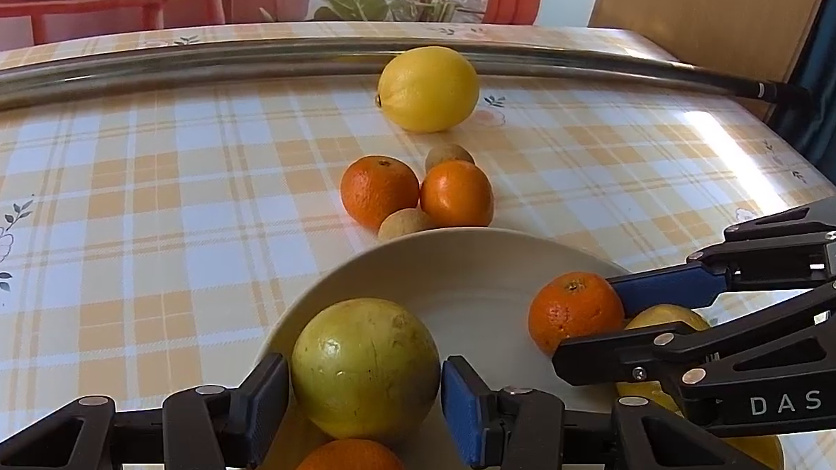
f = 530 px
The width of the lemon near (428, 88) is 6.1 centimeters.
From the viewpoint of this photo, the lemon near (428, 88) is 29.7 centimeters away.
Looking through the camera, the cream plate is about 22.2 centimeters away.
